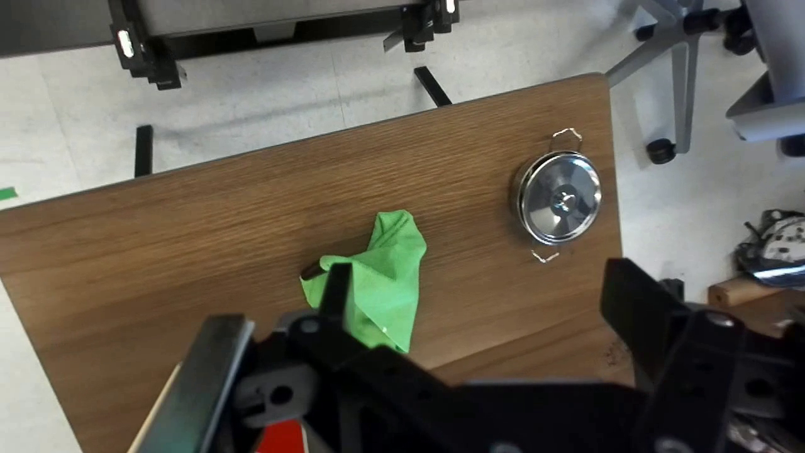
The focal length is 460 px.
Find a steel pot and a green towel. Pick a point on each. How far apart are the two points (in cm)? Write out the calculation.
Steel pot: at (555, 197), depth: about 47.7 cm
Green towel: at (378, 319), depth: about 46.0 cm
Difference in the image plane: about 21.9 cm
Depth difference = 47.7 - 46.0 = 1.7 cm
Distance = sqrt(difference in the image plane^2 + depth difference^2) = sqrt(21.9^2 + 1.7^2) = 22.0 cm
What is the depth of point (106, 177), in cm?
108.9
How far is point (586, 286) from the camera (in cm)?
53.3
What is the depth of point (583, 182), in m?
0.47
